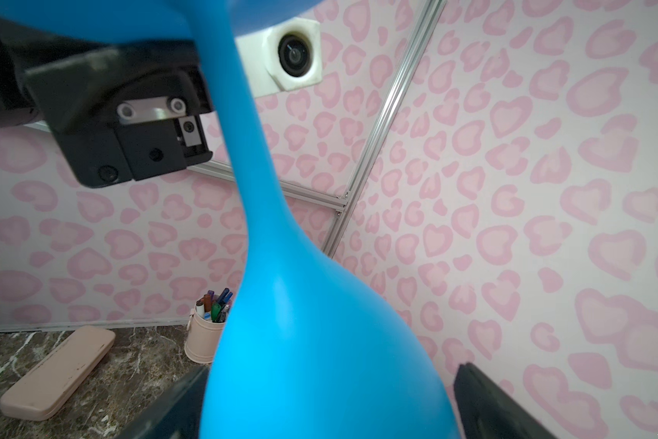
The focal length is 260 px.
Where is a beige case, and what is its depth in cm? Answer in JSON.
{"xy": [38, 394], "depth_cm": 41.3}
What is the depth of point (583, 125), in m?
0.415
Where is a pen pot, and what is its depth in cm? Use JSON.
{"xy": [204, 332], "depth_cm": 56.8}
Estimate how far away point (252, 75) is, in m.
0.159
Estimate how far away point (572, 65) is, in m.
0.434
